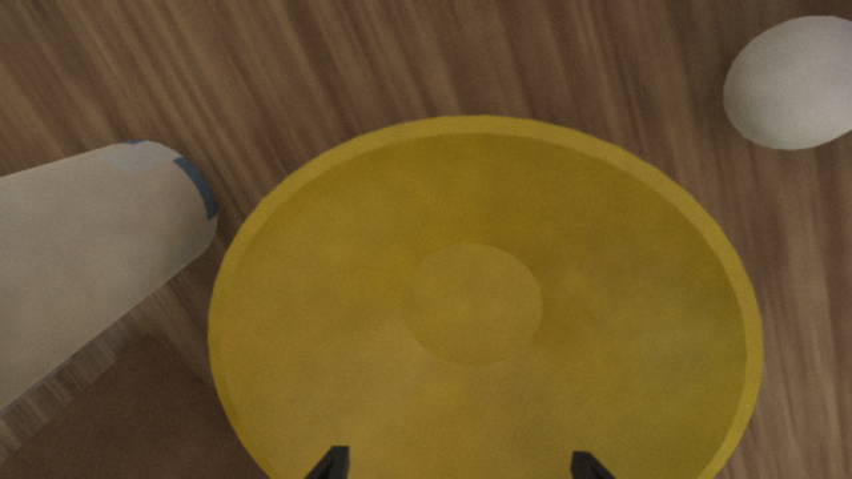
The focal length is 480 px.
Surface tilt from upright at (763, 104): 38 degrees
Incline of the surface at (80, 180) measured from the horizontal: 90 degrees
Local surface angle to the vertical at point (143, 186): 0 degrees
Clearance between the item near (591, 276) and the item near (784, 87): 3.7 cm
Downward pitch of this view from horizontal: 66 degrees
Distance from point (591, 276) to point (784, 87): 7.9 cm
